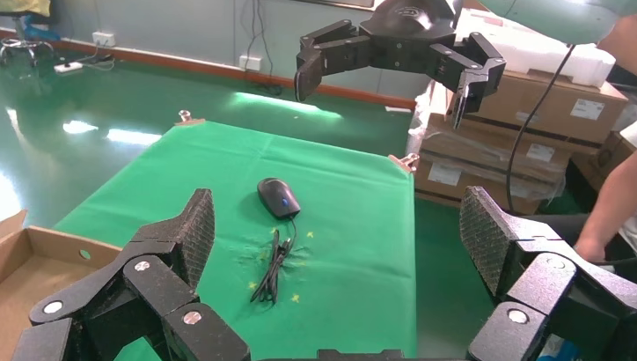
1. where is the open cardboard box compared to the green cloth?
the open cardboard box is next to the green cloth, on its left side.
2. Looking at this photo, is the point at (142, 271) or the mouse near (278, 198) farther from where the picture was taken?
mouse near (278, 198)
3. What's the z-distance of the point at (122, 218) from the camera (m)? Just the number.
0.655
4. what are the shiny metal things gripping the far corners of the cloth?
clips
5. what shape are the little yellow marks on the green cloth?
small stars
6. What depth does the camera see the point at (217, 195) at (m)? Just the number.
0.735
